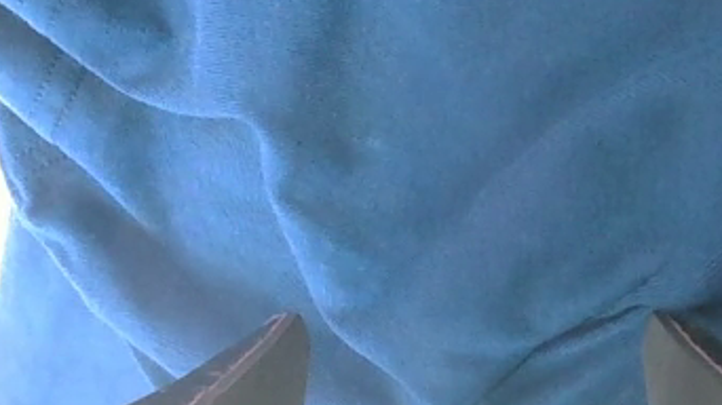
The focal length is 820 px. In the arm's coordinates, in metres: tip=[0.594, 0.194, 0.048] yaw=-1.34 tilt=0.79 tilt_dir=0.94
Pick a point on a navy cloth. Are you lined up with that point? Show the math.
Navy cloth: at (476, 93)
Where the gripper would land, going straight down: (528, 283)
Offset right in the image ≈ -0.018 m
Offset up in the image ≈ 0.035 m
Image right, in the arm's axes = (cos(yaw), sin(yaw)) = (cos(-1.34), sin(-1.34)) = (0.229, -0.973)
Image up, in the arm's axes = (-sin(yaw), cos(yaw)) = (0.973, 0.229)
Move = offset right × image right + offset up × image up = -0.018 × (0.229, -0.973) + 0.035 × (0.973, 0.229) = (0.030, 0.026) m
Goal = tip + move = (0.594, 0.194) + (0.030, 0.026) = (0.624, 0.220) m
Length of the move = √(0.030² + 0.026²) = 0.040 m
Lined up (within 0.02 m)? 0.040 ≥ 0.02, so no
